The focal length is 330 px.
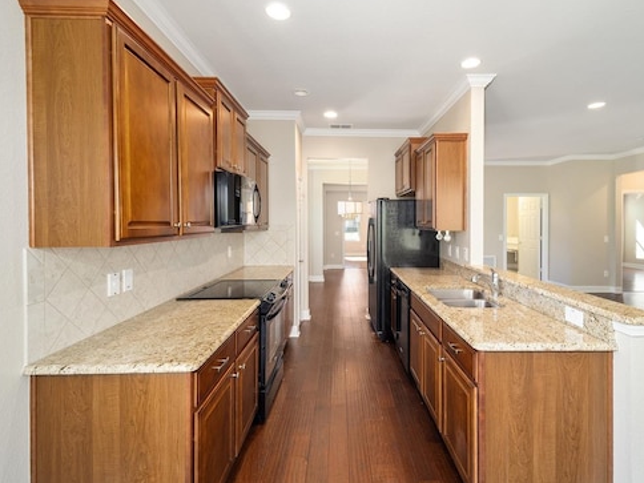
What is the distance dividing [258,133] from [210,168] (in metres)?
2.13

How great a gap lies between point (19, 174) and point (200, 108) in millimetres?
1050

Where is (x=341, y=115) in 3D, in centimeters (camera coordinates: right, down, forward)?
(27, -164, 412)

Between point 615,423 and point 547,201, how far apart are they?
6.76 m

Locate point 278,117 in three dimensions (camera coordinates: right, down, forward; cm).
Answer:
(-53, -160, 418)

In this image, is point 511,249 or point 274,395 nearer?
point 274,395

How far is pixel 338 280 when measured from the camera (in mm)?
8455

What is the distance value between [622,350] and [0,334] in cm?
257

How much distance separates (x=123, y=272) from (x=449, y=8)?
8.36 ft

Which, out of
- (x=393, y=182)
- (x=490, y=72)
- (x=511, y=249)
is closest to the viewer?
(x=490, y=72)

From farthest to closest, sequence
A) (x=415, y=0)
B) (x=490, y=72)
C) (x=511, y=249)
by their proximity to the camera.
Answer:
(x=511, y=249) > (x=490, y=72) > (x=415, y=0)

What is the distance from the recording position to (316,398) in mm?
2842

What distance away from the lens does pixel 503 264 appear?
7016mm

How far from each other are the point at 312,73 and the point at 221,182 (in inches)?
56.6

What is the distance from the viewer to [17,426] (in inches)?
54.3

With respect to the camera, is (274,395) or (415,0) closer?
(415,0)

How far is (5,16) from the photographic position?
50.1 inches

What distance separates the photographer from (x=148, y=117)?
1.56 meters

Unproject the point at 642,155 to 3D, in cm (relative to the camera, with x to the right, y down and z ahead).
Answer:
(613, -166, 564)

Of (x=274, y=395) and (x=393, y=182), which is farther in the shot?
(x=393, y=182)

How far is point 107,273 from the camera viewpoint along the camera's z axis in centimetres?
182

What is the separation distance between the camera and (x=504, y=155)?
6.33 metres

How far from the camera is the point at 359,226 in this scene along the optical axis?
1241 cm
